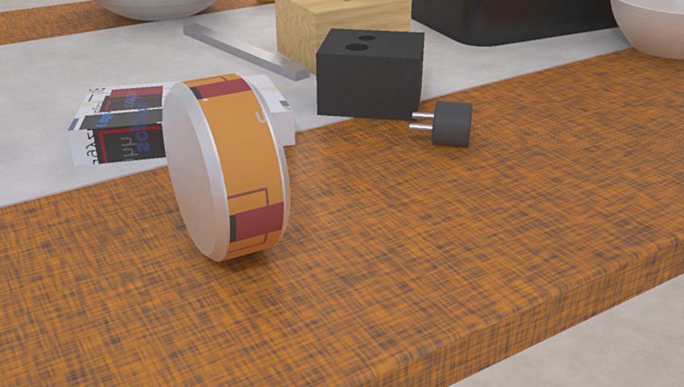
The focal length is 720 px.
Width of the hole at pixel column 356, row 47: 0.016 m
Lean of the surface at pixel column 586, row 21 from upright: 0 deg
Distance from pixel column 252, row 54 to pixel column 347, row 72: 0.140 m
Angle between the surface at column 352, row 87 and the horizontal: 90 deg
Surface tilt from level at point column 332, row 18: 90 deg
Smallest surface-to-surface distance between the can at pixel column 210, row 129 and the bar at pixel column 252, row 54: 0.189 m
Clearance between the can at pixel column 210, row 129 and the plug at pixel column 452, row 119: 0.126 m
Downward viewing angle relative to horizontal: 29 deg
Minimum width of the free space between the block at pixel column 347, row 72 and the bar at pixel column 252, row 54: 0.025 m
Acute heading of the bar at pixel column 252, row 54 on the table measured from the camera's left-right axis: 49 deg
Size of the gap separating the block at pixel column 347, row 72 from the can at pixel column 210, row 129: 0.126 m
